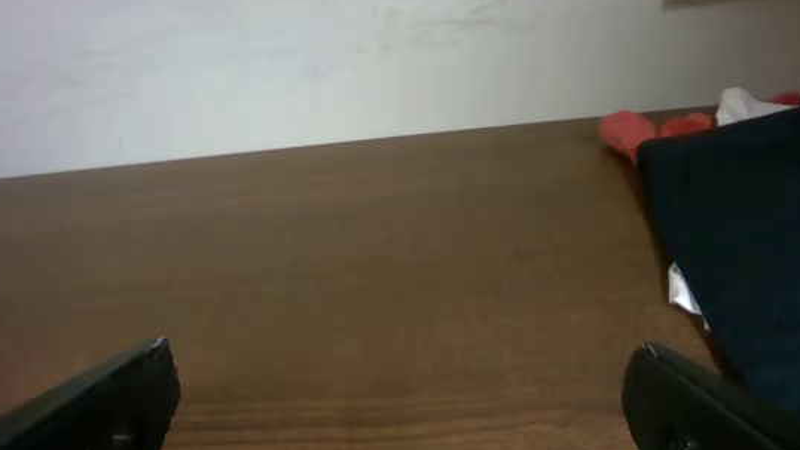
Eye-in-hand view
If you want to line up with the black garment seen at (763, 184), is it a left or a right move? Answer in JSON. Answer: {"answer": "right"}
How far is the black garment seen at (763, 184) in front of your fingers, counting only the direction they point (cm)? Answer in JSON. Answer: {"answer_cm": 28.5}
